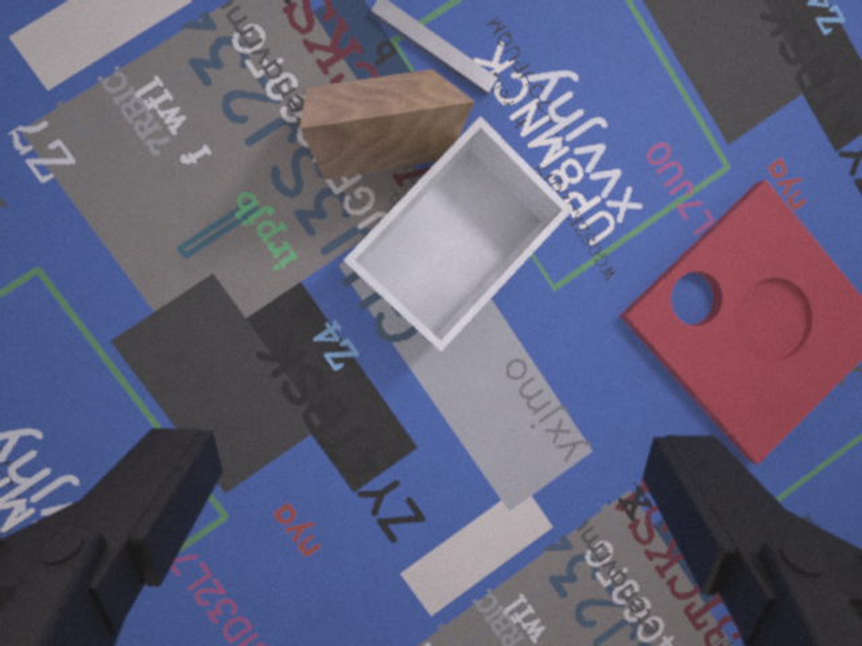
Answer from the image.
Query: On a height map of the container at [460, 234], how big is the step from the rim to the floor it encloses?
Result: 35mm.
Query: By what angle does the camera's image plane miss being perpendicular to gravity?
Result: 6 degrees.
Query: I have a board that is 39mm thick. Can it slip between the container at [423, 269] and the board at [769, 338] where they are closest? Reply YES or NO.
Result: YES.
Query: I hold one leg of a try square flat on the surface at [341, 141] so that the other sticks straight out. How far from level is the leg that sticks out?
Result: 0 degrees.
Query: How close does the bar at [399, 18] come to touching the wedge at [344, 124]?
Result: 5mm.
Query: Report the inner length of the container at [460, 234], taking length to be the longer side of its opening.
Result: 95mm.
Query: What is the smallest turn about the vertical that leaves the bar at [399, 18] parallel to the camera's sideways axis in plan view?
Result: 32 degrees.
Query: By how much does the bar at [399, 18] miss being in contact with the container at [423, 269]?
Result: 30mm.
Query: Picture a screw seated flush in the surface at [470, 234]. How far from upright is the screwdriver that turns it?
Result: 0 degrees.
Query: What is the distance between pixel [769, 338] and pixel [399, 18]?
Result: 301mm.
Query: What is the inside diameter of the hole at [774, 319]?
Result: 53mm.
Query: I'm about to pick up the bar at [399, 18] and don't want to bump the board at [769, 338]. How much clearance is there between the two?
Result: 154mm.
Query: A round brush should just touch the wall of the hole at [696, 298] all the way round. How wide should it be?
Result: 34mm.
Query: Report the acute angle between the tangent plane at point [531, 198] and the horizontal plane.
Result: 90 degrees.
